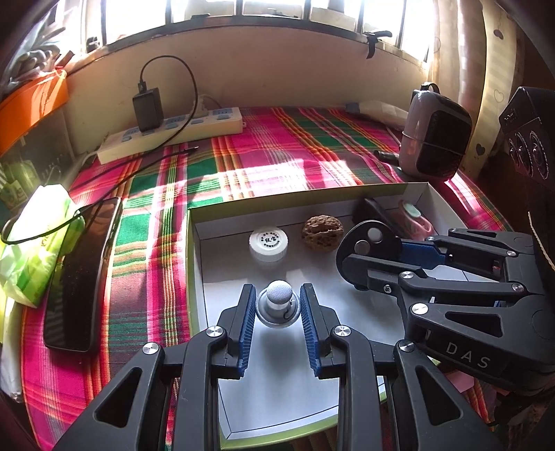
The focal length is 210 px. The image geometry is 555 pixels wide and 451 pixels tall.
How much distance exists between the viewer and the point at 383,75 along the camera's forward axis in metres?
0.389

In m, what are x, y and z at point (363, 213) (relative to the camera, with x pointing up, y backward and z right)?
(0.019, -0.174, 0.074)

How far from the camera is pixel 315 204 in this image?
0.564 feet

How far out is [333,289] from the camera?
14.6 cm

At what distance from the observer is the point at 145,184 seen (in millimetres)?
218

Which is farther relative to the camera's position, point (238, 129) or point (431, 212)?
point (238, 129)

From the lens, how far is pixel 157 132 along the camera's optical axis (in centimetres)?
26.6

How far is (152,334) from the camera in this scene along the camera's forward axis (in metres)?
0.116

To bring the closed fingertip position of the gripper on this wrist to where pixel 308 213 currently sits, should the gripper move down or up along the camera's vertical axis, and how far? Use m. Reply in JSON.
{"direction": "up", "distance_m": 0.053}

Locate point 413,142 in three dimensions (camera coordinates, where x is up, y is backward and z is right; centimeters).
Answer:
(12.4, -22.2, 18.2)

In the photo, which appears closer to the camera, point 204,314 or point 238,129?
point 204,314

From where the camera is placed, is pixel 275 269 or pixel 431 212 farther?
pixel 431 212

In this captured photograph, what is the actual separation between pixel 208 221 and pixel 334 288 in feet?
0.343

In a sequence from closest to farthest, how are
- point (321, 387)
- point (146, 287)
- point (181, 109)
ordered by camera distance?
point (321, 387) < point (146, 287) < point (181, 109)

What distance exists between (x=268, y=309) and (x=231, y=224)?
0.259 ft

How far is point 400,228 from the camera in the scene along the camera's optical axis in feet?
0.504

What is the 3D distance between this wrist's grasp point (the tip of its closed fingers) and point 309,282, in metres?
0.030

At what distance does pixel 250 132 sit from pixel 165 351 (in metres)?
0.323

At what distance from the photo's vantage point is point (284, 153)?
0.270 m

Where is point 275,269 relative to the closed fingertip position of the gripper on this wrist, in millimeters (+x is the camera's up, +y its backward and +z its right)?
(10, -24, -1)

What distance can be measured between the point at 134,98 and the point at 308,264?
34.2 centimetres

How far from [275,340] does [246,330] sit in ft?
0.149

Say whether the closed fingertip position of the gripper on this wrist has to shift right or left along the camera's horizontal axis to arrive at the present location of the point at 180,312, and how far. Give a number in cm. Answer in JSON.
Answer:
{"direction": "left", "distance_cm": 6.6}

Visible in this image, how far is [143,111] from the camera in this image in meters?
0.244

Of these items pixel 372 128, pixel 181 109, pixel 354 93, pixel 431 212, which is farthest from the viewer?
pixel 354 93

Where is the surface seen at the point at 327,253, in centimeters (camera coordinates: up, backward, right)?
(-1.4, -16.6, 4.0)

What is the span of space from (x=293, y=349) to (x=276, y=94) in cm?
47.0
